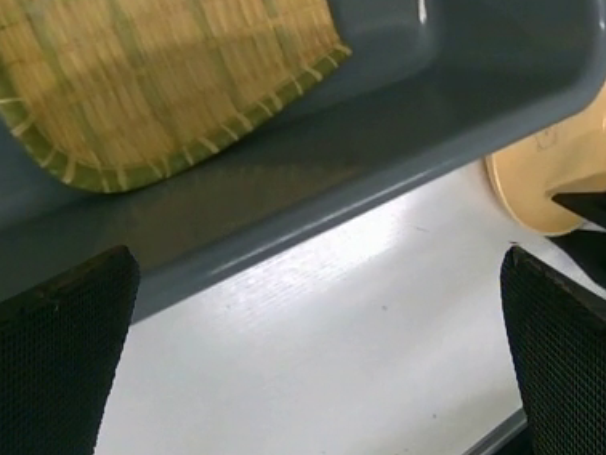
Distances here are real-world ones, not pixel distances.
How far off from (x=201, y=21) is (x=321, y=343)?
10.40 inches

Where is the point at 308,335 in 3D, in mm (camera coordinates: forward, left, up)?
(496, -5, -83)

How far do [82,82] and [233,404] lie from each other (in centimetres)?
25.8

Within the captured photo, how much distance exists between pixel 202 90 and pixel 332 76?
106 millimetres

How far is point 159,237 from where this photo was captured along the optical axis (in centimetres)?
29.6

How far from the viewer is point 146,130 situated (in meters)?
0.36

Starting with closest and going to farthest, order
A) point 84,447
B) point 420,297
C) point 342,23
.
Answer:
point 84,447, point 342,23, point 420,297

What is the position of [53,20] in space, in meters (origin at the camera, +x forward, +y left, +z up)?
(0.315, 0.125, 0.104)

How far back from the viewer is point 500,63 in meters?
0.43

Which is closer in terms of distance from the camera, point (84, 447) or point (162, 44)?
point (84, 447)

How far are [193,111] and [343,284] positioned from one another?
0.20 meters

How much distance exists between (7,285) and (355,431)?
13.50 inches

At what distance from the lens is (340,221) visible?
0.31 meters

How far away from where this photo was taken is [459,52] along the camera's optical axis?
45.5cm

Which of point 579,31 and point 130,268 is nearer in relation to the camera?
point 130,268

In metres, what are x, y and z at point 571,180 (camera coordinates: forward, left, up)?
(0.616, -0.270, 0.047)

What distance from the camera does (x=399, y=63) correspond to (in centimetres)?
46.1

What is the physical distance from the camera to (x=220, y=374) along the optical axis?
1.521 feet

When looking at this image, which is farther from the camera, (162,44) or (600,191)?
(600,191)

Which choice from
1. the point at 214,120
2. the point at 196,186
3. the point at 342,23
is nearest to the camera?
the point at 196,186

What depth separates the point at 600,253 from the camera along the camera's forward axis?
22.47 inches

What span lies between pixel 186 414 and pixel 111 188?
18.6 cm

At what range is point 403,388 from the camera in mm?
561
